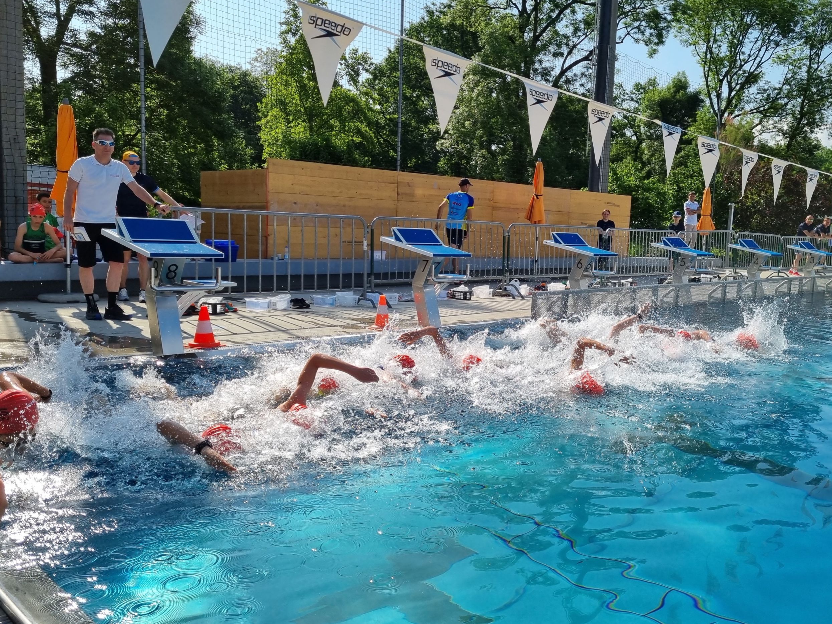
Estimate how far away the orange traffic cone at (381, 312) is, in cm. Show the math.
Endpoints: (385, 295), (378, 329)
Actual size ≈ 36.9 cm
Size in pixels = √((385 − 378)² + (329 − 295)²) = 35 px
Focal length ≈ 660 px
Distance from the camera = focal length × actual size ÷ size in pixels = 660 × 36.9 ÷ 35 = 695.8 cm
